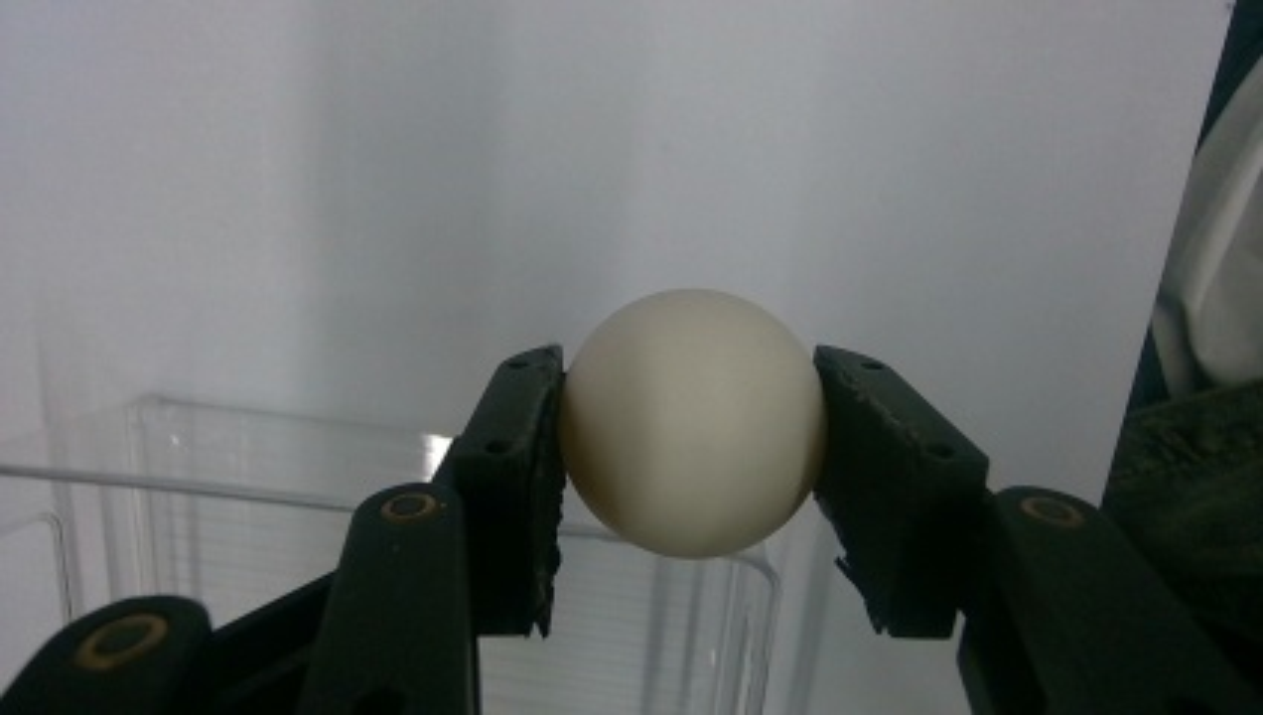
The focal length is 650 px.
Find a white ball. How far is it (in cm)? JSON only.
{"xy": [692, 421], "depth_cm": 7.5}
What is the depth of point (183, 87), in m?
0.243
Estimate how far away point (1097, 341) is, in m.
0.227
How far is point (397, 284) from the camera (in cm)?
25.0
